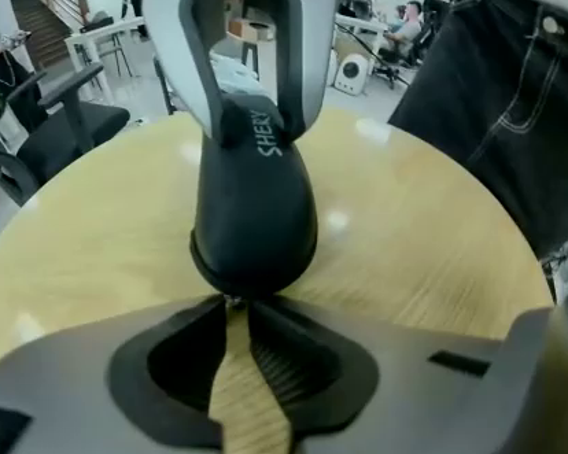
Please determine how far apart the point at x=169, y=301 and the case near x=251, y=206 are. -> 0.078 m
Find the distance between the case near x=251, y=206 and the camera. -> 0.090 m
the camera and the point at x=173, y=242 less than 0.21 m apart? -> Yes
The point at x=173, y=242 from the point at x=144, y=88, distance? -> 2.534 m
